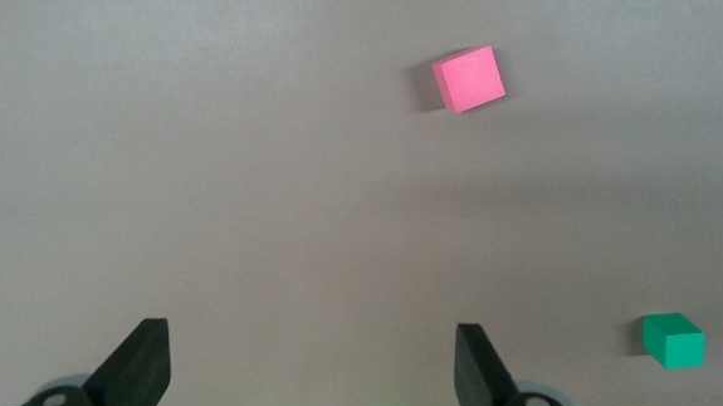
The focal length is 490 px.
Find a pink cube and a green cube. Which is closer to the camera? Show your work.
Pink cube: at (469, 79), depth ≈ 54.8 cm
Green cube: at (673, 340), depth ≈ 63.3 cm
Comparison: 54.8 < 63.3
Closer: pink cube
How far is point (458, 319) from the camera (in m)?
0.674
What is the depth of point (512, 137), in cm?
61.9
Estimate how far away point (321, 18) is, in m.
0.591
